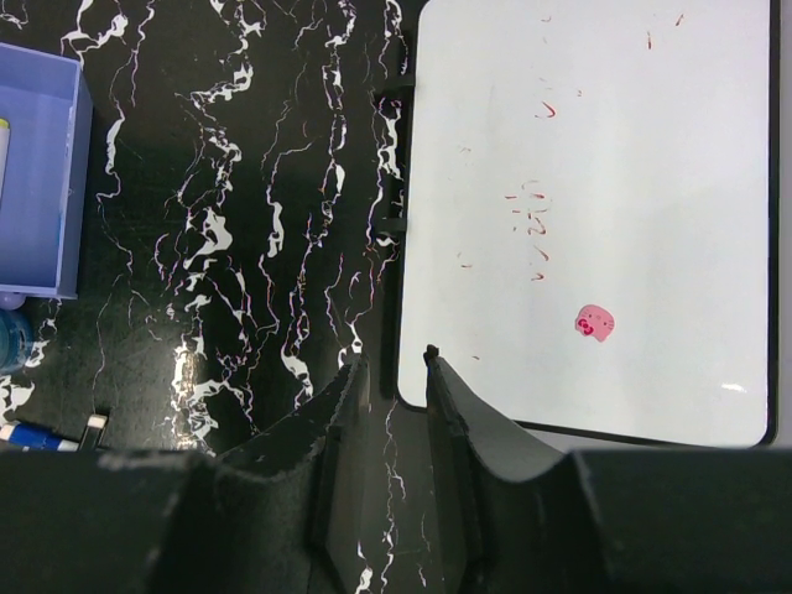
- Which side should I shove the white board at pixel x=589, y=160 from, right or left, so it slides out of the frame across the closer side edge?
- Left.
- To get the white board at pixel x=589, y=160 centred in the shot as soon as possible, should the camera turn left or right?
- Right.
